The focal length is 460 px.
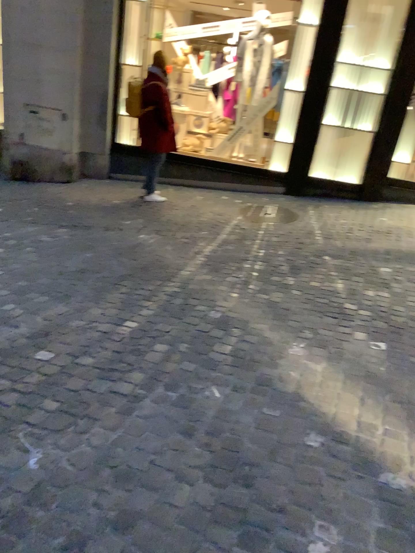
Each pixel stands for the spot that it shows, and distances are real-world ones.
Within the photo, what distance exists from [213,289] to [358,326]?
3.47ft

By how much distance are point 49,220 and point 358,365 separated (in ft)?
12.0

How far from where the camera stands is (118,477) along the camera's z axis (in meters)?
1.67

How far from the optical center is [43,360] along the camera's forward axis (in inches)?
93.3

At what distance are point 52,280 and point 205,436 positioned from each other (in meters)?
1.97

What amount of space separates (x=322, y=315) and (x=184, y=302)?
0.95 m

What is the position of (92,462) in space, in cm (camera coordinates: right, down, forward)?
(-43, 73, 173)

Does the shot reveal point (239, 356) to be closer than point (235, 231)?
Yes

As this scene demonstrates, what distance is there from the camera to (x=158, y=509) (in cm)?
155

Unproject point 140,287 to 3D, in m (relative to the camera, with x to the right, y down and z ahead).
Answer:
(-0.49, 0.12, 3.38)

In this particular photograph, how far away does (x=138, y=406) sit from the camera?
6.78ft

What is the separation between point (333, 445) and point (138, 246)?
9.19 feet

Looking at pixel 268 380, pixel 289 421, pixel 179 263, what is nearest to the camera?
pixel 289 421

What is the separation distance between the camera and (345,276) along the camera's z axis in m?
3.84

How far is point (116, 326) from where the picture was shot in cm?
280

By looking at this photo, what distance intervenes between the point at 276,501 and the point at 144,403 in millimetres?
741

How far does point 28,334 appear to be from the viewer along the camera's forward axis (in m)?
2.62

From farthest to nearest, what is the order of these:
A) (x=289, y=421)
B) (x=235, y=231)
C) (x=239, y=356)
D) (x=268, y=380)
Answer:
(x=235, y=231) → (x=239, y=356) → (x=268, y=380) → (x=289, y=421)

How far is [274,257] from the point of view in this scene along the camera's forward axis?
4.23 m

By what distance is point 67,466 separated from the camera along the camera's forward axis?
1.70 metres

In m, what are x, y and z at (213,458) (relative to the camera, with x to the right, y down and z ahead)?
(0.03, 0.73, 1.78)
